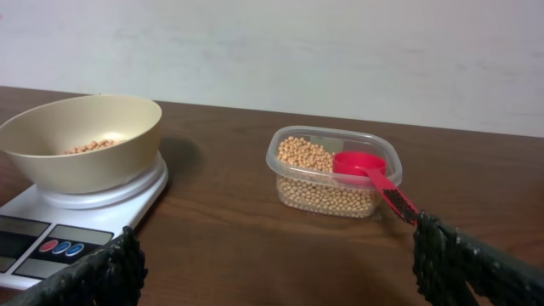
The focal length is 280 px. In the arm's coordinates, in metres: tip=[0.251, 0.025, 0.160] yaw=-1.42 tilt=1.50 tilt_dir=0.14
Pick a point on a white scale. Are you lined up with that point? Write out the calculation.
White scale: at (57, 225)
Spot straight below the gripper: below the image
Offset right in the image ≈ -0.214 m
Offset up in the image ≈ 0.147 m
Image right, in the arm's axes = (cos(yaw), sin(yaw)) = (cos(-1.42), sin(-1.42)) = (0.150, -0.989)
Image up, in the arm's axes = (-sin(yaw), cos(yaw)) = (0.989, 0.150)
Move = offset right × image right + offset up × image up = -0.214 × (0.150, -0.989) + 0.147 × (0.989, 0.150) = (0.113, 0.234) m
Target = tip + move = (0.251, 0.025) + (0.113, 0.234) = (0.364, 0.259) m
Distance to move = √(0.113² + 0.234²) = 0.260 m
Lined up (within 0.02 m)? 0.260 ≥ 0.02, so no
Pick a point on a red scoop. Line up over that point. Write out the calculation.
Red scoop: at (352, 162)
Spot straight below the gripper: below the image
Offset right in the image ≈ 0.112 m
Offset up in the image ≈ 0.241 m
Image right, in the arm's axes = (cos(yaw), sin(yaw)) = (cos(-1.42), sin(-1.42)) = (0.150, -0.989)
Image up, in the arm's axes = (-sin(yaw), cos(yaw)) = (0.989, 0.150)
Move = offset right × image right + offset up × image up = 0.112 × (0.150, -0.989) + 0.241 × (0.989, 0.150) = (0.255, -0.075) m
Target = tip + move = (0.251, 0.025) + (0.255, -0.075) = (0.506, -0.050) m
Distance to move = √(0.255² + (-0.075)²) = 0.266 m
Lined up before the move (within 0.02 m)? 0.266 ≥ 0.02, so no
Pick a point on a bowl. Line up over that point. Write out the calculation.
Bowl: at (69, 122)
Spot straight below the gripper: below the image
Offset right in the image ≈ -0.270 m
Offset up in the image ≈ 0.280 m
Image right, in the arm's axes = (cos(yaw), sin(yaw)) = (cos(-1.42), sin(-1.42)) = (0.150, -0.989)
Image up, in the arm's axes = (-sin(yaw), cos(yaw)) = (0.989, 0.150)
Move = offset right × image right + offset up × image up = -0.270 × (0.150, -0.989) + 0.280 × (0.989, 0.150) = (0.236, 0.309) m
Target = tip + move = (0.251, 0.025) + (0.236, 0.309) = (0.487, 0.334) m
Distance to move = √(0.236² + 0.309²) = 0.389 m
Lined up before the move (within 0.02 m)? 0.389 ≥ 0.02, so no
